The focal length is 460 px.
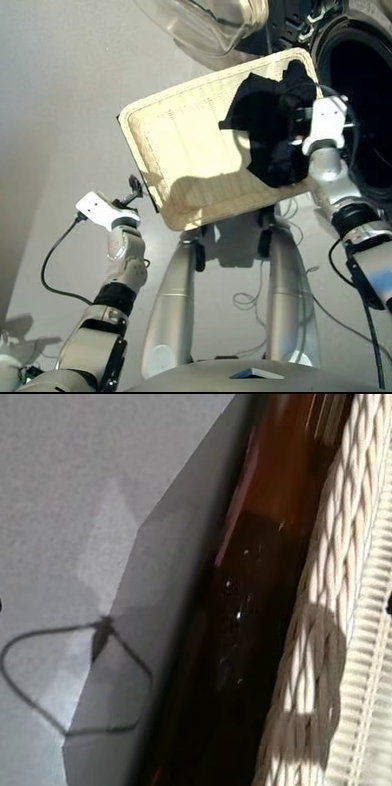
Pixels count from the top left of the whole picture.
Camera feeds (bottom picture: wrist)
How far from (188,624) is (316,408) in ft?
0.388

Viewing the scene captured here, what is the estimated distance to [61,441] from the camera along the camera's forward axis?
0.584 metres

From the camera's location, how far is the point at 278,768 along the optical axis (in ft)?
0.468

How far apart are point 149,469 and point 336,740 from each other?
0.461 meters

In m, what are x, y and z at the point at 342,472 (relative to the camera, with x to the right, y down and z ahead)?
(0.051, -0.042, 0.166)

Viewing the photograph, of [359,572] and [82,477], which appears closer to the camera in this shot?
[359,572]

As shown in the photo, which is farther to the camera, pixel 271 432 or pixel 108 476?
pixel 108 476

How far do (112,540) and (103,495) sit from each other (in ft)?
0.200

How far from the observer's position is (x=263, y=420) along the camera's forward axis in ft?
0.738

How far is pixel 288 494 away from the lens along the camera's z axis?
207 millimetres

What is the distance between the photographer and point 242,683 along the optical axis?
0.184 m

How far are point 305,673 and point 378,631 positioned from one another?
0.286 feet

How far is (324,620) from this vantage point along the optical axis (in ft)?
0.498

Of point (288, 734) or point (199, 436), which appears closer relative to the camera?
point (288, 734)

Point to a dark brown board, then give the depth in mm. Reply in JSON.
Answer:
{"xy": [239, 630], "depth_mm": 190}

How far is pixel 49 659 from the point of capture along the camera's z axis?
53.5 centimetres

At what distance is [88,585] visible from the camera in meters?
0.557

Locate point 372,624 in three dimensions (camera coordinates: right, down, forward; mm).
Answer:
(79, 15, 220)
